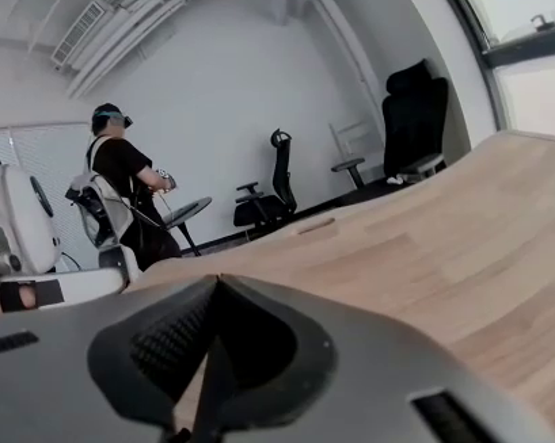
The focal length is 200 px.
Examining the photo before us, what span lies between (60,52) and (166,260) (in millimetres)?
2451

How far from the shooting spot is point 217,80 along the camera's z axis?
5.761ft

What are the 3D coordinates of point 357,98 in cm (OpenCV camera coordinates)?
(83.9, -113.5, 179.7)

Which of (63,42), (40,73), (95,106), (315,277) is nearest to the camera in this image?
(315,277)

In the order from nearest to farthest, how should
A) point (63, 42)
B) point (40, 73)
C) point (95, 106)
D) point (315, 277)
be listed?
point (315, 277)
point (63, 42)
point (40, 73)
point (95, 106)

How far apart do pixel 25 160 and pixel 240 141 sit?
2.322 metres

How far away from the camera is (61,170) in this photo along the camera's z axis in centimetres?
138.8

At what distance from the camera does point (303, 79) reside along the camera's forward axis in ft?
5.749

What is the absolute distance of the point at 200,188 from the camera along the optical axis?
2222 mm

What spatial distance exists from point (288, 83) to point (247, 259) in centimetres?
188.9

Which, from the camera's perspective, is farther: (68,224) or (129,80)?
(129,80)

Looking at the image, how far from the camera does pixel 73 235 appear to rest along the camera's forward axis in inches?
58.60

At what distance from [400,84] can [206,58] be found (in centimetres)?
184.7

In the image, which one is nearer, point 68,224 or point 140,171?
point 140,171

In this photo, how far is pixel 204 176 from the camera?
7.108ft

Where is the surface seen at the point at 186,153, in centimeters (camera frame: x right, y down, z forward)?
(-100.9, -75.4, 206.9)

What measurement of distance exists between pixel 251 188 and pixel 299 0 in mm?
1899

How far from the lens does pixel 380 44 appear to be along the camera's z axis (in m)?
1.219

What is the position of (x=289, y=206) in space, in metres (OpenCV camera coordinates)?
(0.110, -0.130, 1.878)

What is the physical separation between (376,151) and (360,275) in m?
1.866

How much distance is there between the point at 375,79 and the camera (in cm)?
135.7

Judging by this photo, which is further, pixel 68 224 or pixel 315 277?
pixel 68 224

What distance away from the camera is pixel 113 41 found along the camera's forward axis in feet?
3.673
